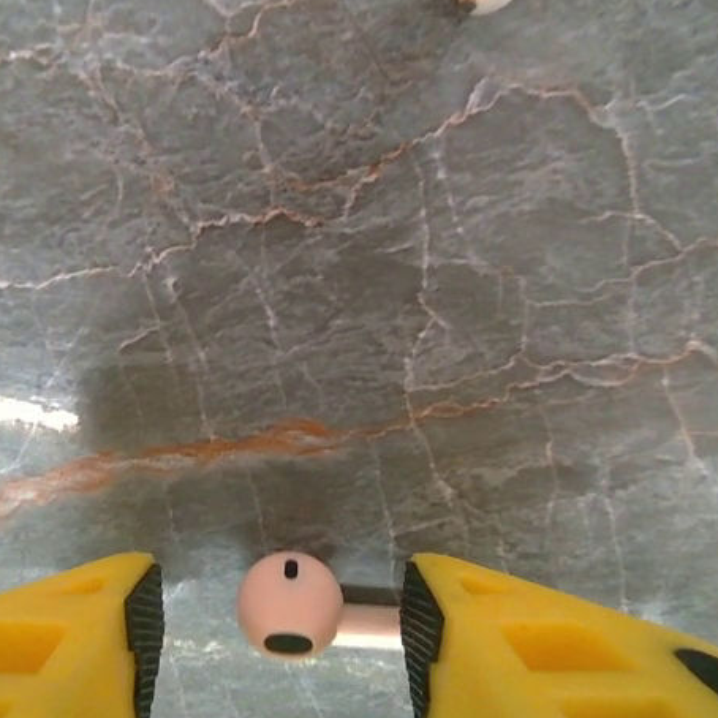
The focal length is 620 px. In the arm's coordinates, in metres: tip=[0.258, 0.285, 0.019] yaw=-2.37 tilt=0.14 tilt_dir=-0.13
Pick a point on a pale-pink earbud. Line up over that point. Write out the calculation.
Pale-pink earbud: at (290, 601)
Where the gripper would land: (282, 581)
Offset right in the picture ≈ 0.001 m
Offset up in the picture ≈ 0.001 m
Picture right, in the arm's axes = (cos(yaw), sin(yaw)) = (cos(-2.37), sin(-2.37)) = (-0.717, -0.697)
Picture up, in the arm's axes = (-sin(yaw), cos(yaw)) = (0.697, -0.717)
Move = offset right * picture right + offset up * picture up = 0.001 * (-0.717, -0.697) + 0.001 * (0.697, -0.717) = (0.000, -0.001) m
Goal = tip + move = (0.258, 0.285) + (0.000, -0.001) = (0.258, 0.284) m
Distance to move = sqrt(0.000^2 + (-0.001)^2) = 0.001 m
Lined up already (within 0.02 m)? 0.001 < 0.02, so yes
